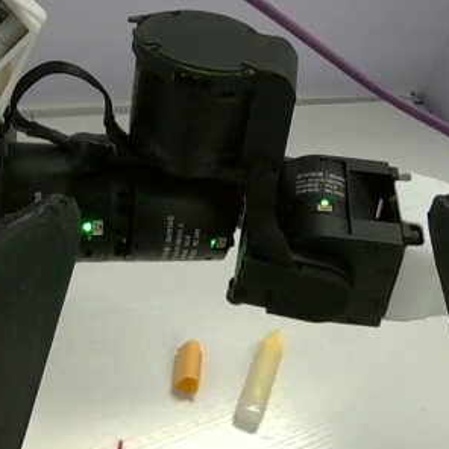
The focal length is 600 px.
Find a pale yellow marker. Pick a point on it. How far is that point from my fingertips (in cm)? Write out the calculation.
Where the fingertips would meet: at (252, 205), depth ≈ 14.9 cm
Pale yellow marker: at (260, 383), depth ≈ 54.0 cm
Forward = object depth - fingertip depth = 54.0 - 14.9 = 39.1 cm
Right of the fingertips ≈ -0.8 cm
Down from the fingertips ≈ 20.5 cm
Distance = √(forward² + right² + down²) = √(39.1² + (-0.8)² + 20.5²) = 44.2 cm
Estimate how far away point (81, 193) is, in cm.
25.2
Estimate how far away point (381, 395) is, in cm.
57.8
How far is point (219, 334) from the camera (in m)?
0.577
